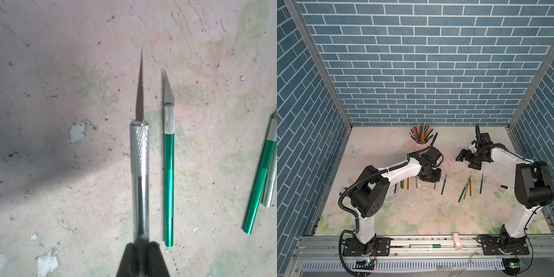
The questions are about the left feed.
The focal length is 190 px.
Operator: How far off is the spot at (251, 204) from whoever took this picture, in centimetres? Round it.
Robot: 19
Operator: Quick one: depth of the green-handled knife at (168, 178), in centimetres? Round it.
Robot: 15
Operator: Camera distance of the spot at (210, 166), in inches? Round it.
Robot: 7
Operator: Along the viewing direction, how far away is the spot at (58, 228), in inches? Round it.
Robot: 5
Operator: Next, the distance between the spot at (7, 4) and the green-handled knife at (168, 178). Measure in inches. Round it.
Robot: 6
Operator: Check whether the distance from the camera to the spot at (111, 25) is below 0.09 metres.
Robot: no
